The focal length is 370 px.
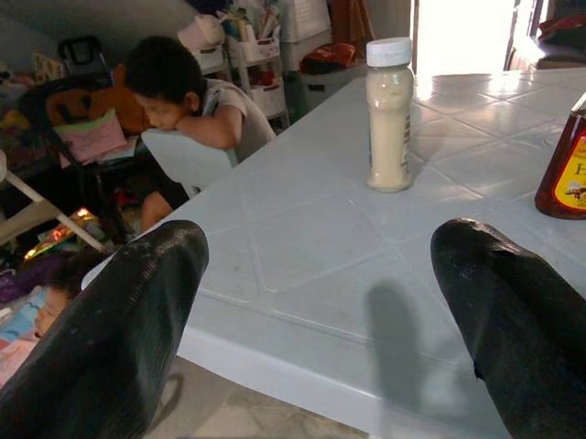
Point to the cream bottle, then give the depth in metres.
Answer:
[390,114], 0.323 metres

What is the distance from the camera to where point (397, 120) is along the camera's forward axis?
0.325 meters

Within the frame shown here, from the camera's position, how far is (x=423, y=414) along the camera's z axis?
0.182m

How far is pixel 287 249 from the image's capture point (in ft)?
1.024

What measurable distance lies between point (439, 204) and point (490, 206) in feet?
0.141

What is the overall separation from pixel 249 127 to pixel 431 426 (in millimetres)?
871

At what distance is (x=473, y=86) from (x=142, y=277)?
785 mm

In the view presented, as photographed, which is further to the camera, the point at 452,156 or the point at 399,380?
the point at 452,156

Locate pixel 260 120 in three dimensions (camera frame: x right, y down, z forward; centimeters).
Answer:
(-9.6, -26.7, 101.4)

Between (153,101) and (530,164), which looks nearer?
(530,164)

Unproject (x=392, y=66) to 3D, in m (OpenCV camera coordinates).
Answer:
(0.081, -0.128, 0.313)

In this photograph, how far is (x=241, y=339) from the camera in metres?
0.234

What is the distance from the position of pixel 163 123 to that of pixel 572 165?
2.827ft

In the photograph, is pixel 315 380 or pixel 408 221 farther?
pixel 408 221

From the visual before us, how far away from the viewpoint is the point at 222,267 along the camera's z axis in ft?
0.989

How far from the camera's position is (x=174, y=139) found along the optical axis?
37.16 inches

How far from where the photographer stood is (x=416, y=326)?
225 mm

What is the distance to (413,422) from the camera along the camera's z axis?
18.1cm
